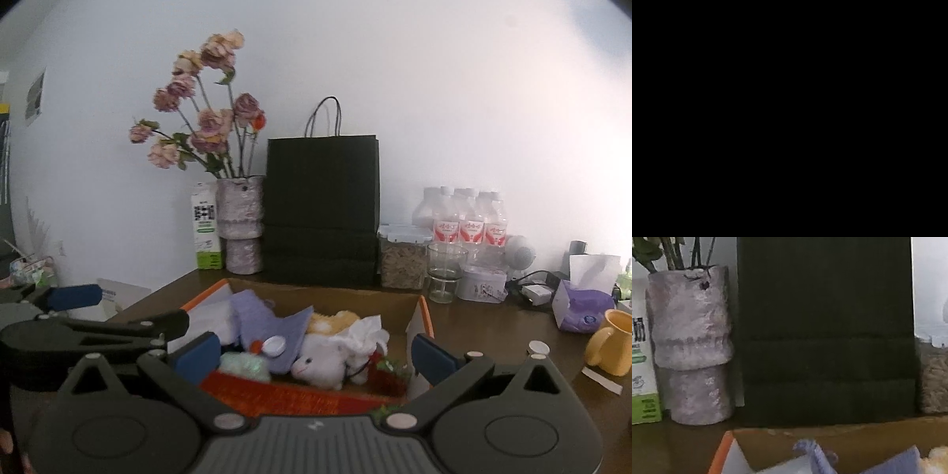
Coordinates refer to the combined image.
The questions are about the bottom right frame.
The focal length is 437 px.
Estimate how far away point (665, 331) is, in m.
0.626
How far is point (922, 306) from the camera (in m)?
0.728
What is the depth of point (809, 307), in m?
0.620
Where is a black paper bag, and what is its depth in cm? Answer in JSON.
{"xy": [826, 300], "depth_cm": 61.7}
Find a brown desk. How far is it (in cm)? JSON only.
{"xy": [651, 453], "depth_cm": 57.4}
